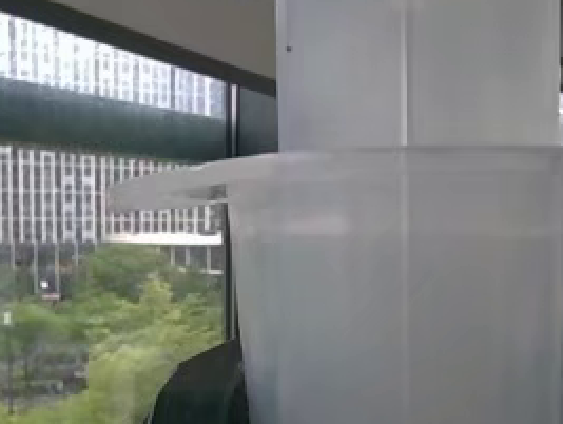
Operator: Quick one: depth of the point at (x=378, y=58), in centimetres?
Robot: Roughly 8 centimetres from the viewpoint.
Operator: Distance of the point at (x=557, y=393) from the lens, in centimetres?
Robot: About 7 centimetres.
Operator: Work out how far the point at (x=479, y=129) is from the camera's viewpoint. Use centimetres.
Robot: Maybe 8 centimetres.
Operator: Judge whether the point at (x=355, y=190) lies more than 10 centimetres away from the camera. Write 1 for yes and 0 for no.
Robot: 0
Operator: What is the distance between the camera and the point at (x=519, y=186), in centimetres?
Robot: It's about 7 centimetres away.
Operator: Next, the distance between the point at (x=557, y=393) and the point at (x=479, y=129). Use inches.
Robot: 1 inch
